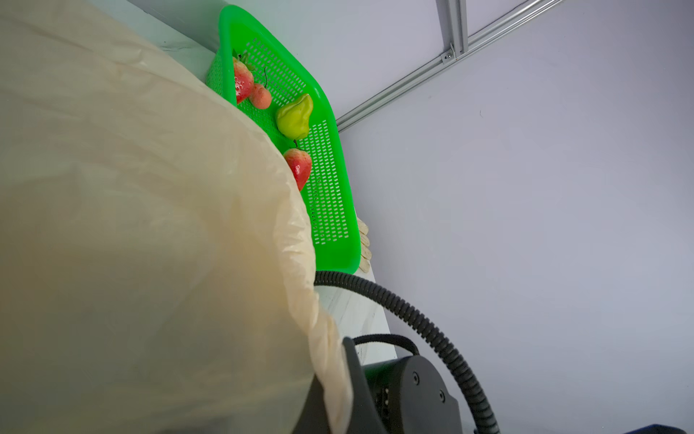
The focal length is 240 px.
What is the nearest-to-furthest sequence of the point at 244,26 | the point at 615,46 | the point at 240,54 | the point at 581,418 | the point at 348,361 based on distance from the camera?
1. the point at 348,361
2. the point at 244,26
3. the point at 240,54
4. the point at 615,46
5. the point at 581,418

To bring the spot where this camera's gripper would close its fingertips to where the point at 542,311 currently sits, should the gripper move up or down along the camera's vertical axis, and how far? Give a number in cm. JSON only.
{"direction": "down", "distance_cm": 16.5}

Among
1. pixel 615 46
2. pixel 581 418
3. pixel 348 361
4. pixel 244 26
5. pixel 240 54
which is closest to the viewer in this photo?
pixel 348 361

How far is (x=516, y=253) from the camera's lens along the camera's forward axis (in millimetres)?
597

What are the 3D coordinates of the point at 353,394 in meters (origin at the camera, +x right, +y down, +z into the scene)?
(0.003, 0.046, 0.067)

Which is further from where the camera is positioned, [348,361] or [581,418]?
[581,418]

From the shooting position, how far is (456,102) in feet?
2.14

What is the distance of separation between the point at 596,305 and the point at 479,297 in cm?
22.5

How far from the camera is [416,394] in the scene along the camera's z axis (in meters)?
0.14

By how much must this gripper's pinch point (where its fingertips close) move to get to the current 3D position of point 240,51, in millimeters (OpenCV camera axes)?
(-154, -285, 283)

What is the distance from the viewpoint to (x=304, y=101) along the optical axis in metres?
0.47

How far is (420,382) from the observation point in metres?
0.15

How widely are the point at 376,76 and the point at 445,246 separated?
0.47 m

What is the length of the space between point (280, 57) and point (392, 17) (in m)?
0.25

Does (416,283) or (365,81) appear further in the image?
(416,283)

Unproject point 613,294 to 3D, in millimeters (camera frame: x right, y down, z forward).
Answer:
(579, 160, 517)

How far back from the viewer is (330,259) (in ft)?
1.50

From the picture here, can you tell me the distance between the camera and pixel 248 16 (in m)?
0.35

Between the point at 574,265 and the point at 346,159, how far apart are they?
63.5 centimetres

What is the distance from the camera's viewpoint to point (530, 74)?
0.58 m

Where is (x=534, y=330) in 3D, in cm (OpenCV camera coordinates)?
(46.3, 26.0, 58.3)

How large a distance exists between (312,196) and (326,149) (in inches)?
3.82

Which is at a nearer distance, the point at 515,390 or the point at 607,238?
the point at 607,238

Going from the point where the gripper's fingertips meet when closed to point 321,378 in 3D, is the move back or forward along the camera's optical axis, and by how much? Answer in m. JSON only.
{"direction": "back", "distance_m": 0.022}

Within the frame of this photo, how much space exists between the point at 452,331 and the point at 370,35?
2.337 ft

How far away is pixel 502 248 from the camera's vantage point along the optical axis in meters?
0.61

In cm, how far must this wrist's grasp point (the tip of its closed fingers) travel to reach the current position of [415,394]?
7.6
